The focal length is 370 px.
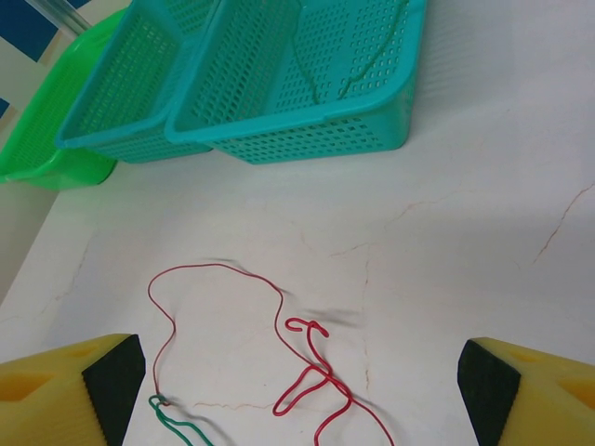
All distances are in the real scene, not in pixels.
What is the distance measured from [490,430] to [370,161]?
303 mm

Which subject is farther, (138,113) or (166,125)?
(138,113)

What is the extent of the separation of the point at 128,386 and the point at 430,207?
275 mm

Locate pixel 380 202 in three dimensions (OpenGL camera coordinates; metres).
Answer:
(0.078, 0.019, -0.336)

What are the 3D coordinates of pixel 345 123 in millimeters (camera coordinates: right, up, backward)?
(41, 82, -299)

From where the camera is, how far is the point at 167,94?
2.114 ft

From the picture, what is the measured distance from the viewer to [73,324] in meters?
0.493

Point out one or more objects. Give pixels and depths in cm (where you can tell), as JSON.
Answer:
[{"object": "green wire", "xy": [174, 424]}, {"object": "bench", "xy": [465, 223], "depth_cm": 28.8}, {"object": "red wire", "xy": [323, 376]}]

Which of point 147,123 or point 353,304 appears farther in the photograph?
point 147,123

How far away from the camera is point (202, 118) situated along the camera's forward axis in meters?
0.411

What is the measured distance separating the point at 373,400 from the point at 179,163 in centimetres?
41.3

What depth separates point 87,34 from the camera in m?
0.759

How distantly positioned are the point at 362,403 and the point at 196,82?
1.182 feet

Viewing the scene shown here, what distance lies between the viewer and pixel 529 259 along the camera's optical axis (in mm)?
254

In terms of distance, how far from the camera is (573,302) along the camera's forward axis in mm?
231

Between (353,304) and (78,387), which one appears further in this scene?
(353,304)

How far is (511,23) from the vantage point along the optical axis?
1.143 ft

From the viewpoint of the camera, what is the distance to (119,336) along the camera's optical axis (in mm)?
87
